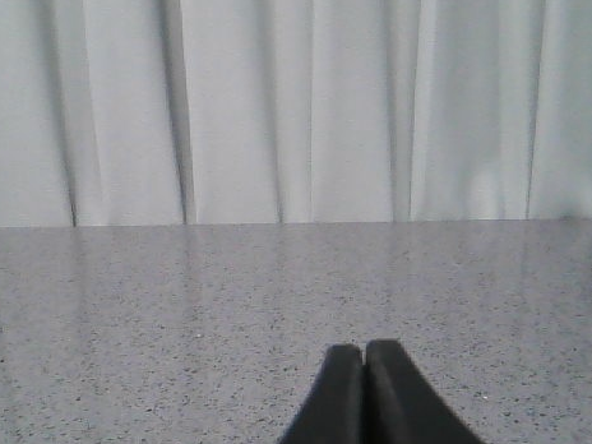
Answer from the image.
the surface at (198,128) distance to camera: 0.74 m
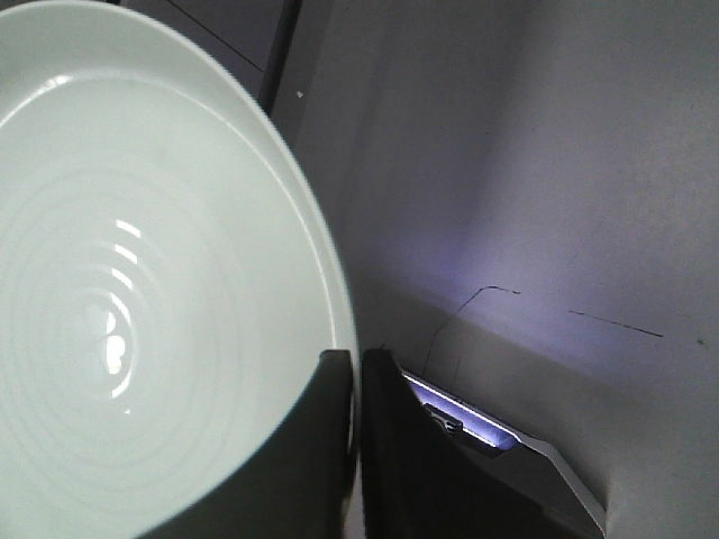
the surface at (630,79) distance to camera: 1.03 m
